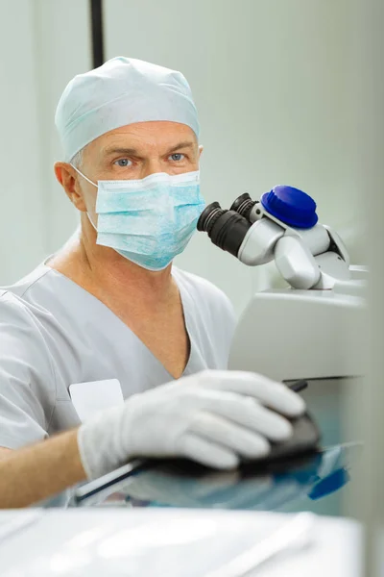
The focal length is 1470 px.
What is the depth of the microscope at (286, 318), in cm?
151.6
